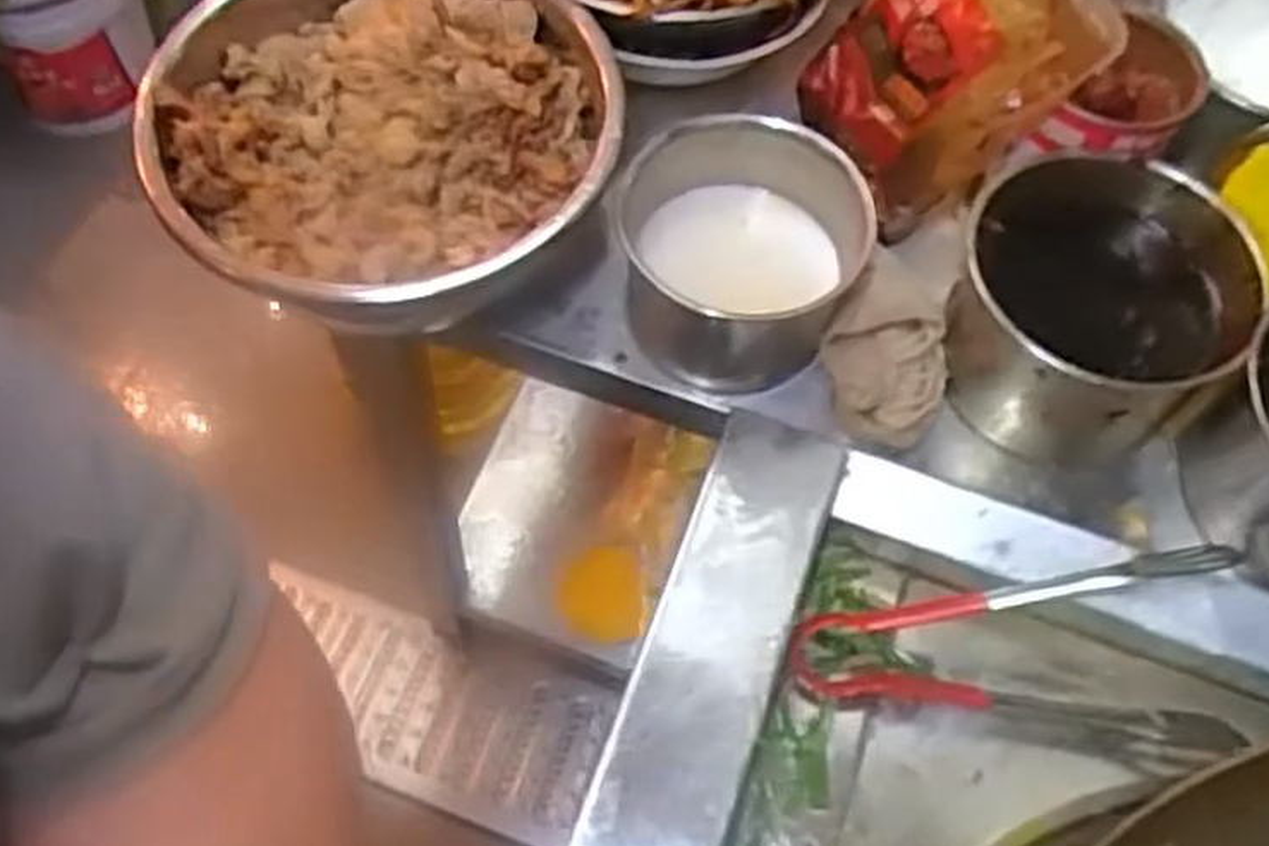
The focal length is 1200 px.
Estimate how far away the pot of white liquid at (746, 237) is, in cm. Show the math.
Edge pixels: (746, 115), (746, 393)
Physical size ≈ 16.1 cm
Size in pixels = 393 - 115 = 278 px
Distance from the camera = focal length × physical size / size in pixels = 1200 × 16.1 / 278 = 69.5 cm
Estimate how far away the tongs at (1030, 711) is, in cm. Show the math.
Edge pixels: (795, 628), (1242, 558)
Physical size ≈ 23.4 cm
Size in pixels = √((1242 - 795)² + (628 - 558)²) = 452 px
Distance from the camera = focal length × physical size / size in pixels = 1200 × 23.4 / 452 = 62.1 cm
